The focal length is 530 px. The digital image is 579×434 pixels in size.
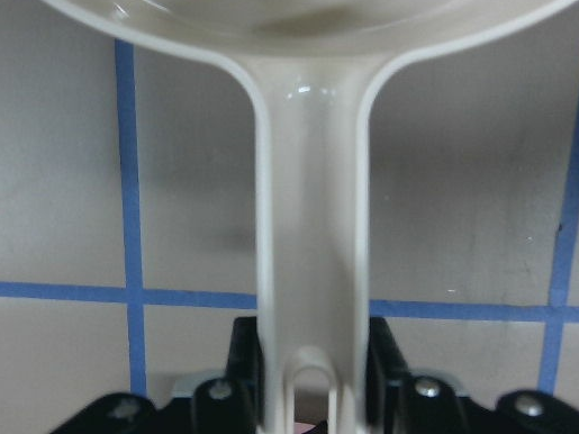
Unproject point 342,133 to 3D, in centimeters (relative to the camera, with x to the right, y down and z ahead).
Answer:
(1.5, -2.3, 14.6)

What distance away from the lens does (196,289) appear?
30.1 centimetres

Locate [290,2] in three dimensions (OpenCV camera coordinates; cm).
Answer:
(0.0, -7.9, 19.5)

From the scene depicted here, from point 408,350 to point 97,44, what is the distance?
0.24 meters

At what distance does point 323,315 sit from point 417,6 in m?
0.12

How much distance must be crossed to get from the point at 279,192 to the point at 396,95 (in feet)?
0.49

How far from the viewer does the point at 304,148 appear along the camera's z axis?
14.7 cm

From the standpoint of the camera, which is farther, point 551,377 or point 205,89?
point 551,377

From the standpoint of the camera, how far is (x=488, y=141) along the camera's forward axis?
0.904ft

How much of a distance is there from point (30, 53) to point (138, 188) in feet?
0.30

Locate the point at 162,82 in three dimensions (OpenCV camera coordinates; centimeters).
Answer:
(-6.7, -7.1, 27.6)

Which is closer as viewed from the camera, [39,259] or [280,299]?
[280,299]

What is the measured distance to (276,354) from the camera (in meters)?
0.15

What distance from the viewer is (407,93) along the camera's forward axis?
0.892 ft

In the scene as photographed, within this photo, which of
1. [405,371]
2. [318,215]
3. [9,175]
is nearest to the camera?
[405,371]

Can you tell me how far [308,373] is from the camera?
0.15 meters

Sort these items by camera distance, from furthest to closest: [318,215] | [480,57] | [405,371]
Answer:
[480,57] → [318,215] → [405,371]

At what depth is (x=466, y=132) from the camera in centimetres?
27.5

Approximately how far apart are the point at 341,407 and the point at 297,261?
4.3 cm

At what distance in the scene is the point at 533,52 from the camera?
26.5cm

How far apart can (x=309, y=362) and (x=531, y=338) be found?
20.1cm

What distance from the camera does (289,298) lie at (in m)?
0.15

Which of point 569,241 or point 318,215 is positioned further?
point 569,241
